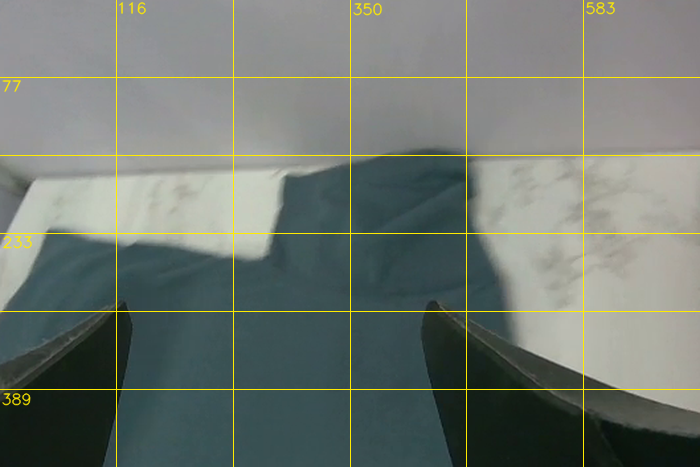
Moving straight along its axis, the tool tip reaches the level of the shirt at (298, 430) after 8.1 centimetres.
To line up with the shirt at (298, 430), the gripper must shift right.
